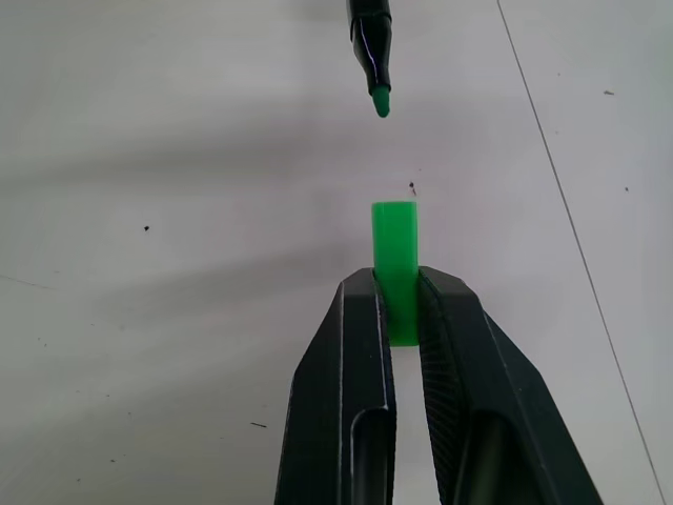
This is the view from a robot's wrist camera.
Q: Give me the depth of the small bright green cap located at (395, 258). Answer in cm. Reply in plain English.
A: The camera sees the small bright green cap located at (395, 258) at a depth of 9.2 centimeters.
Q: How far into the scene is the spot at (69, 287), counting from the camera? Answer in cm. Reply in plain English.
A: Along the camera's viewing axis, the spot at (69, 287) is 13.0 centimeters out.
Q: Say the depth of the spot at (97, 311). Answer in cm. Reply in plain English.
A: The spot at (97, 311) has a depth from the camera of 13.2 centimeters.
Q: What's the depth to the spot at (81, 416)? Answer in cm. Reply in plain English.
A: In camera coordinates, the spot at (81, 416) has a depth of 12.4 centimeters.
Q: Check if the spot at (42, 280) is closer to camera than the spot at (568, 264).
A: yep
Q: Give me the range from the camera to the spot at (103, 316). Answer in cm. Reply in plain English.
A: The range from the camera to the spot at (103, 316) is 13.2 centimeters.
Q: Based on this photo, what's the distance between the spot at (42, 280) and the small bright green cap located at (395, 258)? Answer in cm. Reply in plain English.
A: From the spot at (42, 280) to the small bright green cap located at (395, 258) it is 11.1 centimeters.
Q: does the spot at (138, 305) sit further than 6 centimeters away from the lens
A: yep
